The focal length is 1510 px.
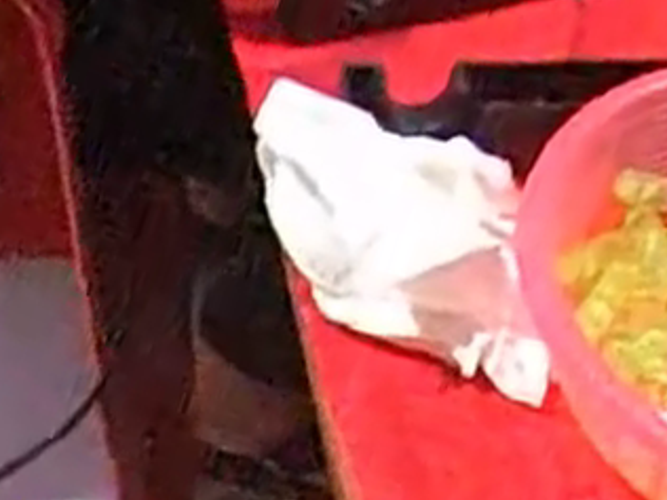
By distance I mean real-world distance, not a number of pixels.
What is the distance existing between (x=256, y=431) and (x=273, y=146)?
53.6cm

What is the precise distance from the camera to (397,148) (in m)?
0.401

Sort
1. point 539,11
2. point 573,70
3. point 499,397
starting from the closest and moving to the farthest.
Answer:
1. point 499,397
2. point 573,70
3. point 539,11

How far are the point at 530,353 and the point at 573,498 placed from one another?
0.042 m

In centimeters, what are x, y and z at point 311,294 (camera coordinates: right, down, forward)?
(-0.6, 1.2, 42.0)

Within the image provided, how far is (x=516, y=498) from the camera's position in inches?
15.31

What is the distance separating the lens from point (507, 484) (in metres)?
0.392

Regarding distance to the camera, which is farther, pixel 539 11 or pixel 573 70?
pixel 539 11

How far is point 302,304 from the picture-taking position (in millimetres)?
426

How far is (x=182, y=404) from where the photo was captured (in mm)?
925

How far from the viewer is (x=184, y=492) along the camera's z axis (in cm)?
97.5

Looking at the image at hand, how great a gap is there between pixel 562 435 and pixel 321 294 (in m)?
0.076

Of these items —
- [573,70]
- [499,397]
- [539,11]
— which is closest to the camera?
[499,397]

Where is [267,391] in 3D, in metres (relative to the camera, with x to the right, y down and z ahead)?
(-0.039, 0.084, 0.891)

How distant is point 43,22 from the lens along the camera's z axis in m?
0.622

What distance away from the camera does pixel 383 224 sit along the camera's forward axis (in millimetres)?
380

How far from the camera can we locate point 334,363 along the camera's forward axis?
1.403ft

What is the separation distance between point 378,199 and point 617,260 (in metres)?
0.087

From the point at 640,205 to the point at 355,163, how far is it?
4.15 inches

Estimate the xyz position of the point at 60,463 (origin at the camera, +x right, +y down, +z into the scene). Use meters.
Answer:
(-0.157, 0.123, 0.867)

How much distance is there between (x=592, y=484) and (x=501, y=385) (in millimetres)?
39

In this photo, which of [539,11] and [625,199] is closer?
[625,199]
